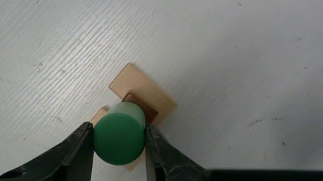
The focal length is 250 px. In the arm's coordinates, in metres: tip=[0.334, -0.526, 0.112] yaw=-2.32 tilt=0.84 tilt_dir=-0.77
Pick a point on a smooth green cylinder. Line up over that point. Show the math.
Smooth green cylinder: pixel (119, 131)
Where the gripper would land: (120, 129)
Error right in the image ≈ 0.000 m
Error up in the image ≈ 0.000 m
Image right, in the arm's axes = (cos(yaw), sin(yaw)) = (cos(-2.32), sin(-2.32)) = (-0.681, -0.732)
Image up, in the arm's axes = (-sin(yaw), cos(yaw)) = (0.732, -0.681)
Move = error right * image right + error up * image up = 0.000 * (-0.681, -0.732) + 0.000 * (0.732, -0.681) = (0.000, 0.000) m
New position = tip + move = (0.334, -0.526) + (0.000, 0.000) = (0.334, -0.526) m
Distance to move = sqrt(0.000^2 + 0.000^2) = 0.000 m
Lined up before moving (within 0.02 m)? 0.000 < 0.02, so yes
